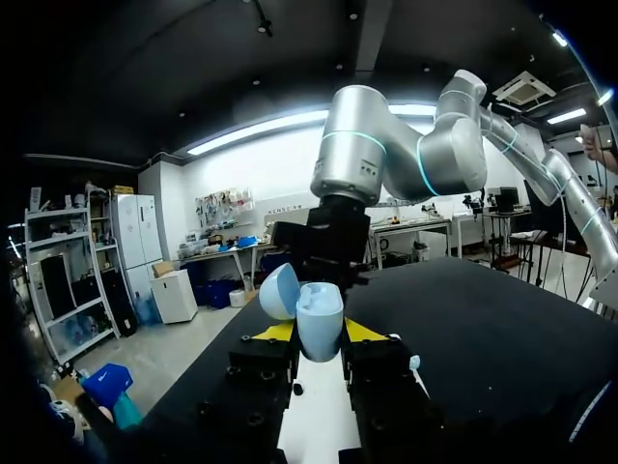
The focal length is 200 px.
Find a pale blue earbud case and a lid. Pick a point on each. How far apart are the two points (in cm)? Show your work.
Pale blue earbud case: at (319, 330), depth ~ 9.6 cm
Lid: at (278, 291), depth ~ 10.2 cm
Difference across the image ~ 2.8 cm
Depth difference = 10.2 - 9.6 = 0.6 cm
Distance = sqrt(difference across the image**2 + depth difference**2) = sqrt(2.8**2 + 0.6**2) = 2.9 cm
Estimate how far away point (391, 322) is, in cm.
32.6
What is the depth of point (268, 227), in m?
3.084
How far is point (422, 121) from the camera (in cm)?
280.0
